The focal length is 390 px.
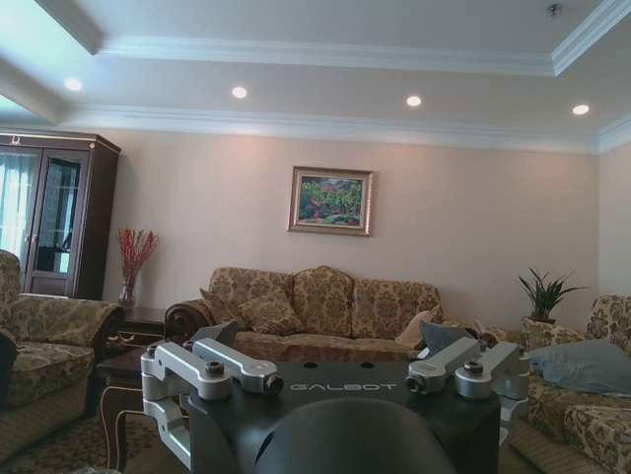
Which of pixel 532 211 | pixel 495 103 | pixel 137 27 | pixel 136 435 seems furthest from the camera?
pixel 532 211

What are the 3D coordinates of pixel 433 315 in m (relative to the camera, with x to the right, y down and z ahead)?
(0.857, 0.532, 2.692)

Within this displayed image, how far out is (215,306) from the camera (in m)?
2.892

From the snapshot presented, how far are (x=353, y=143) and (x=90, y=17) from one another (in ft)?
7.588

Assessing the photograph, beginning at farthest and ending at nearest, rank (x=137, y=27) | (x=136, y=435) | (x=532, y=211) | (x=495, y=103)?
(x=532, y=211) > (x=495, y=103) > (x=137, y=27) > (x=136, y=435)

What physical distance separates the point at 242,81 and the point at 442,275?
2.464 m

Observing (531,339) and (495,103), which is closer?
(531,339)

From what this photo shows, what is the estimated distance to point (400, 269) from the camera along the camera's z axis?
360.4 centimetres

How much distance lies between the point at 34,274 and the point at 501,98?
13.917 ft

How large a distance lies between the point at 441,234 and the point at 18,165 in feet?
12.868

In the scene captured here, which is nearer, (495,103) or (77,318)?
(77,318)

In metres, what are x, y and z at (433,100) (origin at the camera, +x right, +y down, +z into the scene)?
(1.039, -1.182, 3.253)

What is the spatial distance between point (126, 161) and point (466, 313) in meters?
3.581

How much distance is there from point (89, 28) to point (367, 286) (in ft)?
9.519

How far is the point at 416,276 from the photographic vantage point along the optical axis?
11.781 ft

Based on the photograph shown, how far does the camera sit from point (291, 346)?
2.323m

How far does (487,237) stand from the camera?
3.595m

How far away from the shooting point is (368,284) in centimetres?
333.4

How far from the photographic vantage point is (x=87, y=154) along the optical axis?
338.9 centimetres

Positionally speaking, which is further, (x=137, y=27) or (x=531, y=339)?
(x=137, y=27)

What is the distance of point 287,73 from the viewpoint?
3.002 m

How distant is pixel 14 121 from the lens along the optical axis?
384.4 cm

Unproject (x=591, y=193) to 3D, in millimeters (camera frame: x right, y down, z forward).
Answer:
(2642, -438, 3592)
